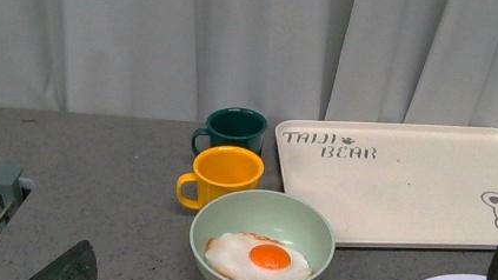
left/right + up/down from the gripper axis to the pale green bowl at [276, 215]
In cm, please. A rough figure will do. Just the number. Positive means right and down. (2, 22)
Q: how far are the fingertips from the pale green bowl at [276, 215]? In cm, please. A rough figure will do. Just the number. 39
